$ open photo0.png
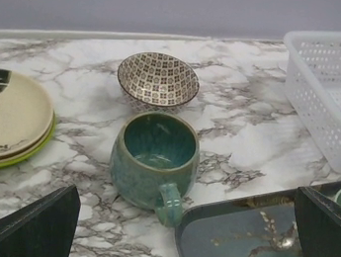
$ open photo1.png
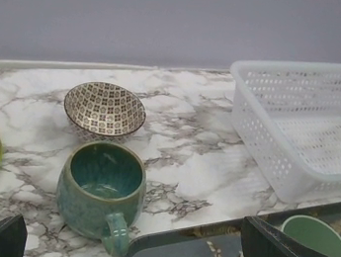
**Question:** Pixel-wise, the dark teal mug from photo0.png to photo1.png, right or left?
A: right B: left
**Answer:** B

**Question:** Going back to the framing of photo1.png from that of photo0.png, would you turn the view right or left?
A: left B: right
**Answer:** B

